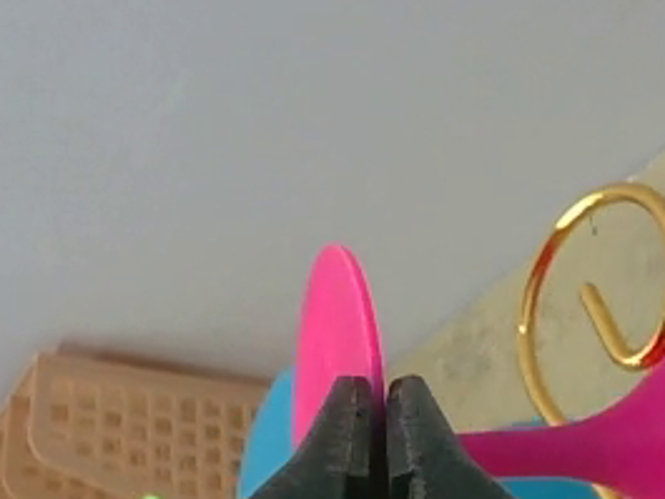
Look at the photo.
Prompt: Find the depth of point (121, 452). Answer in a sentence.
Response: The z-distance from the camera to point (121, 452) is 75.2 cm.

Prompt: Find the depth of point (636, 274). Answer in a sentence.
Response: The z-distance from the camera to point (636, 274) is 60.2 cm.

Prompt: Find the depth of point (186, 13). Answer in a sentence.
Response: The z-distance from the camera to point (186, 13) is 50.1 cm.

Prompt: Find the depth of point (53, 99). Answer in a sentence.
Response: The z-distance from the camera to point (53, 99) is 54.7 cm.

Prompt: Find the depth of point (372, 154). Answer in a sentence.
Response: The z-distance from the camera to point (372, 154) is 60.2 cm.

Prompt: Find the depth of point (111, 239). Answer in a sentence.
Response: The z-distance from the camera to point (111, 239) is 66.2 cm.

